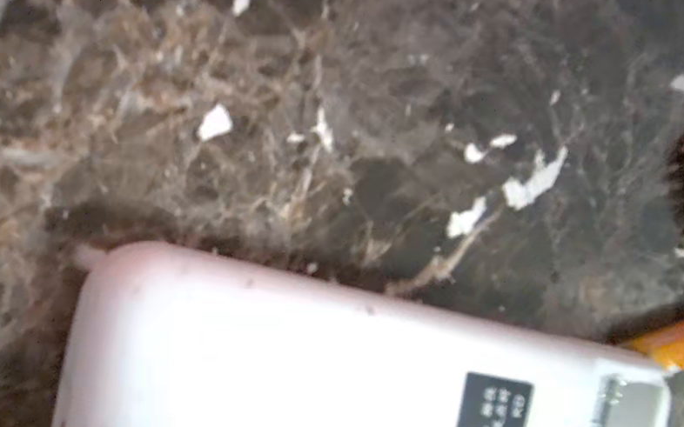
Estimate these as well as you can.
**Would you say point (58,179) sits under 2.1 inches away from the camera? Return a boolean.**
false

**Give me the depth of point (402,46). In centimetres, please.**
12.5 centimetres or so.

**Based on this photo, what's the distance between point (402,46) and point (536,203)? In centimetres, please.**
About 4.9 centimetres, straight-line.

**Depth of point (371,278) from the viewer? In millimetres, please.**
Maybe 120 millimetres.

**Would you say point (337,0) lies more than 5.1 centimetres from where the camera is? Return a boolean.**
true

